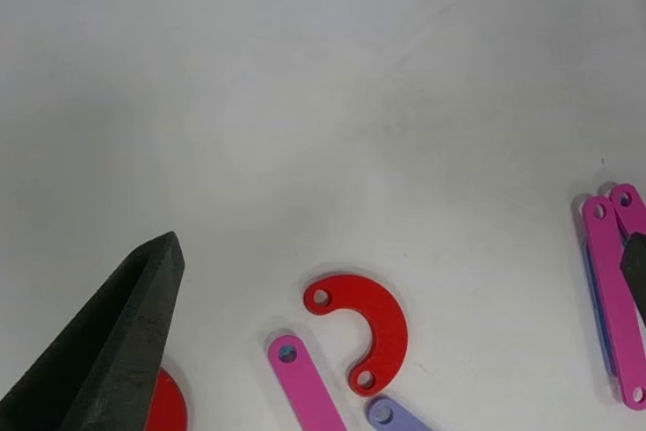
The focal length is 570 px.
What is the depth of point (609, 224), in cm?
33.9
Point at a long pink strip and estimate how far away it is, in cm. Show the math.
Location: (600, 221)
Endpoints: (595, 197), (638, 409)
Size in the image = √((638 − 595)² + (409 − 197)²) = 216 px
Real size ≈ 12.9 cm
Distance from the camera = focal length × real size ÷ size in the image = 570 × 12.9 ÷ 216 = 34.0 cm
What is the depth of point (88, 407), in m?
0.078
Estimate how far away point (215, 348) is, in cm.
29.7
